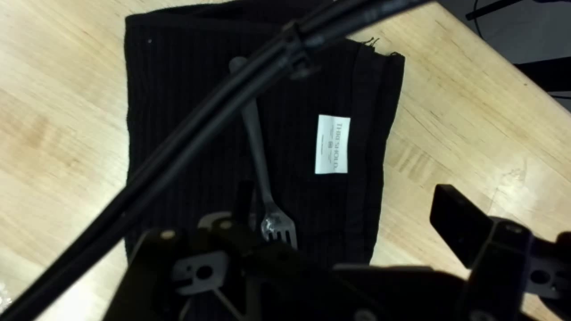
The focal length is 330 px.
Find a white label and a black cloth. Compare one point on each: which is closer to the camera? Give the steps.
White label: at (332, 125), depth: about 22.2 cm
Black cloth: at (185, 40), depth: about 20.0 cm
Compare the depths: 20.0 < 22.2
Closer to the camera: black cloth
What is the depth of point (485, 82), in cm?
26.6
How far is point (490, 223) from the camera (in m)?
0.12
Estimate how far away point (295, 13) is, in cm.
23.0
